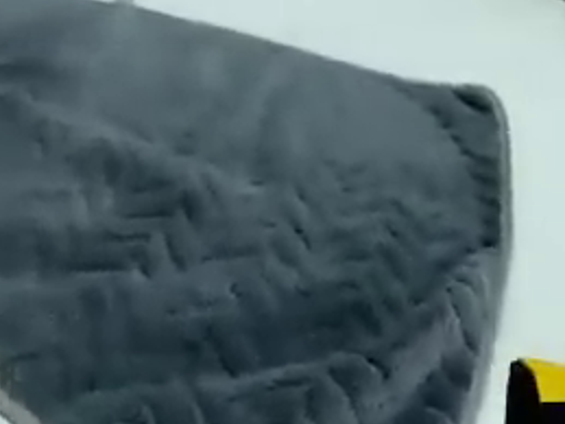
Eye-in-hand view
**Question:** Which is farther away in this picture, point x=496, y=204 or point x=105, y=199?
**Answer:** Point x=496, y=204

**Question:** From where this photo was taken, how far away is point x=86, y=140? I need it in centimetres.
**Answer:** 24.7 centimetres

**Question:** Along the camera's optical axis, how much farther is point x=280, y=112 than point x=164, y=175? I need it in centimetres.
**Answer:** 5.8 centimetres

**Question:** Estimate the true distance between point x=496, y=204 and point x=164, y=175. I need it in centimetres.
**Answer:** 19.2 centimetres

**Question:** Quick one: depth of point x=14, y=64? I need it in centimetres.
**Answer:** 28.8 centimetres

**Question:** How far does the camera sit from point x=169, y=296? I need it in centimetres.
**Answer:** 18.5 centimetres

